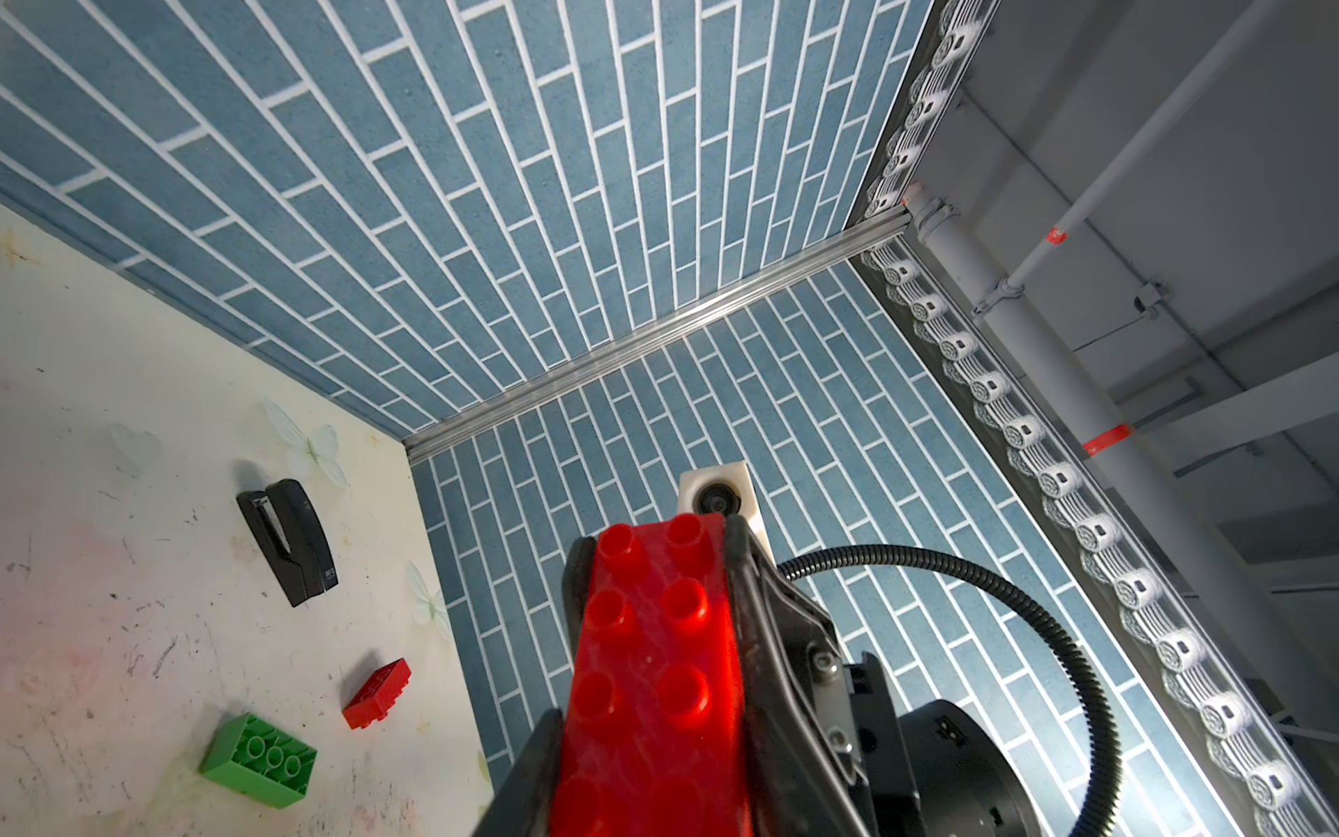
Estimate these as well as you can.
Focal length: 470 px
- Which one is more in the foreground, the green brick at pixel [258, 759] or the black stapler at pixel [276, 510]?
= green brick
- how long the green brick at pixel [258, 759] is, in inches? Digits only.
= 2.8
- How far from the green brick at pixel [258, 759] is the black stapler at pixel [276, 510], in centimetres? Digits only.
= 17.9
